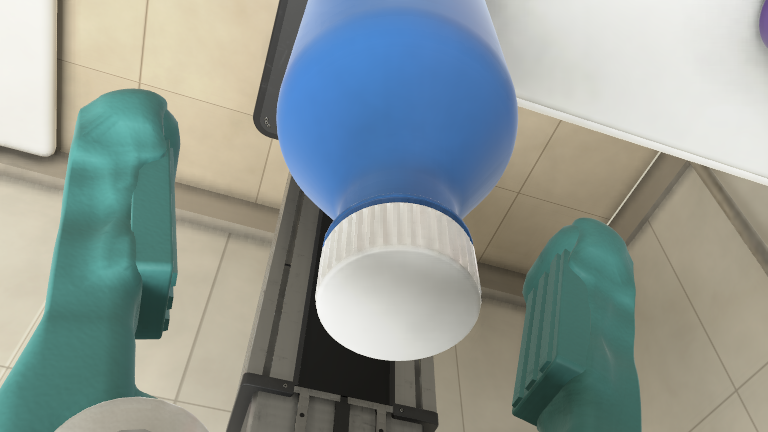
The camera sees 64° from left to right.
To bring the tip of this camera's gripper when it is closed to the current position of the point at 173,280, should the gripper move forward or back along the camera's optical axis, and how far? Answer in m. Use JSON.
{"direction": "back", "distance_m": 0.037}

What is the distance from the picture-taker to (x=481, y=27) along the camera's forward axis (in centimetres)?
19.6

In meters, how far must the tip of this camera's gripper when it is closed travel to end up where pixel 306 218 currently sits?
0.762

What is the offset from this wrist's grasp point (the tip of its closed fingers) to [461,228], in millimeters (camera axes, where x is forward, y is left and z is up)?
(23, -21, -6)

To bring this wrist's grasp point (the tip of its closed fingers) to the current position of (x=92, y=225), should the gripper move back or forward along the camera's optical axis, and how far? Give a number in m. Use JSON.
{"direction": "back", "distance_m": 0.037}

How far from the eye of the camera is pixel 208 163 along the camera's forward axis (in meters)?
1.556

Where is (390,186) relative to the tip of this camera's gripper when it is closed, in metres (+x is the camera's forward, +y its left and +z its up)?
(0.029, -0.005, 0.004)

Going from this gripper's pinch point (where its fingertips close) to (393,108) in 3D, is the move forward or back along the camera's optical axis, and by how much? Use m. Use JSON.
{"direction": "forward", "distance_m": 0.043}

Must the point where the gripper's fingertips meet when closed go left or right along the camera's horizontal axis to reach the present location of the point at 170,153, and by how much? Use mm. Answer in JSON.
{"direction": "left", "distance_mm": 33}

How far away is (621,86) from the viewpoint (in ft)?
1.203

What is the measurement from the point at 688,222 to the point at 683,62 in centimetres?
114.3

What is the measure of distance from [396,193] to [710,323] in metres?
1.288

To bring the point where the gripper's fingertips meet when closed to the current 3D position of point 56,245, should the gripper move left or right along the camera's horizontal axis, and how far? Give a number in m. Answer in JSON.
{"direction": "left", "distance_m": 0.040}

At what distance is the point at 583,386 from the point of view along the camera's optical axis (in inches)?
3.66

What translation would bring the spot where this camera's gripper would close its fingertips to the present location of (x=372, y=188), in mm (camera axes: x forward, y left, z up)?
(30, 0, 4)

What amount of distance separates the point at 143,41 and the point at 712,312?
132.6 centimetres

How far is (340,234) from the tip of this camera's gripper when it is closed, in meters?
0.021

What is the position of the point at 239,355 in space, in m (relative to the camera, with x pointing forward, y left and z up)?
(1.297, 0.303, -0.293)

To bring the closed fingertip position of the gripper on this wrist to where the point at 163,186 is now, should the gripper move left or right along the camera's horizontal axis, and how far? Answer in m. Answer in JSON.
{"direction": "left", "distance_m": 0.031}

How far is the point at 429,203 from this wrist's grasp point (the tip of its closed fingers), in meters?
0.026
